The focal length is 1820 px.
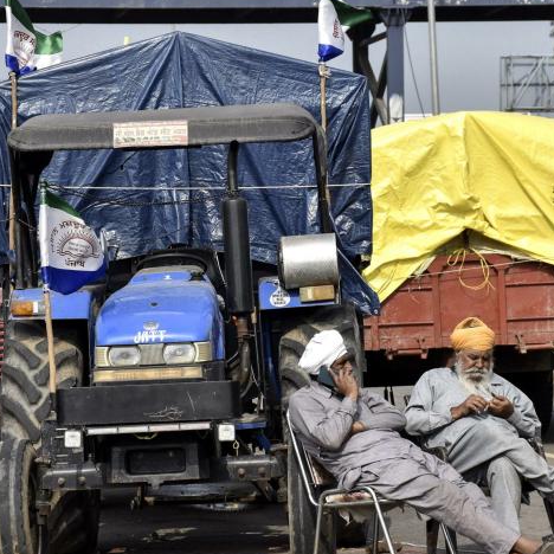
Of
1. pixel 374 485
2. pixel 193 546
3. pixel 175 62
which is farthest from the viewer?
pixel 175 62

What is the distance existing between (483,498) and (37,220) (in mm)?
3909

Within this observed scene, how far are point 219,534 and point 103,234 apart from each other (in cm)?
216

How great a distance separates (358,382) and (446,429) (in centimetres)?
67

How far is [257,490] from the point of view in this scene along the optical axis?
10.4m

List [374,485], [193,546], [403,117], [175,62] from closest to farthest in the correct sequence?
[374,485] < [193,546] < [175,62] < [403,117]

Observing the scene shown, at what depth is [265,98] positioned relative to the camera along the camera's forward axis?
13733 millimetres

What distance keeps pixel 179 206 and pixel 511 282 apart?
15.6 ft

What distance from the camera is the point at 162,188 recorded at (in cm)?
1239

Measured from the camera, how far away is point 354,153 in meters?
13.5

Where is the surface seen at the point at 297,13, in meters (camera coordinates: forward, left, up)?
(31.77, -0.36, 4.60)

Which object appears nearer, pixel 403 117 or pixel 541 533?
pixel 541 533

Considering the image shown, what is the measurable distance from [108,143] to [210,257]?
5.28 ft

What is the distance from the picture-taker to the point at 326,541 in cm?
971

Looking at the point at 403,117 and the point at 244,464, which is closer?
the point at 244,464

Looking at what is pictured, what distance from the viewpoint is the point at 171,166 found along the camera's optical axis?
13398 mm

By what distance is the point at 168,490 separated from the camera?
10.0 m

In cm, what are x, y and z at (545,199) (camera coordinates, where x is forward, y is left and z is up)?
(1732, -255, 74)

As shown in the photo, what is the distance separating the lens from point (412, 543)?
1142cm

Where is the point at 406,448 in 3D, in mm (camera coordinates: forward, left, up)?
(9806, -697, -920)

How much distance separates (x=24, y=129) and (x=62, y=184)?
9.82ft

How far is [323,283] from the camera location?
10.8m
